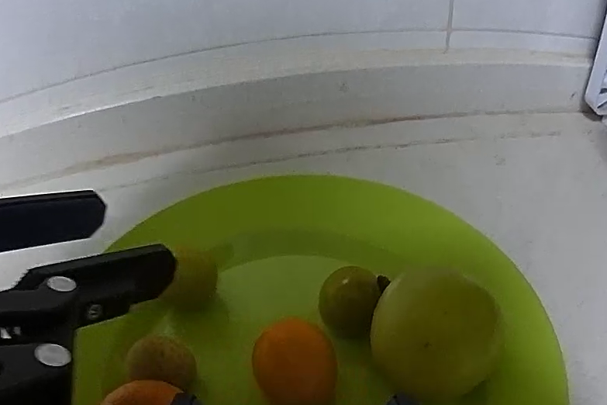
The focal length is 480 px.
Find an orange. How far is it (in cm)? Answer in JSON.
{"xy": [293, 352], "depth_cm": 17.1}
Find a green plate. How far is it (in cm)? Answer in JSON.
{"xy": [276, 233], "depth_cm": 23.8}
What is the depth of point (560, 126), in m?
0.32
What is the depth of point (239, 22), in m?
0.27
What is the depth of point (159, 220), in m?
0.24
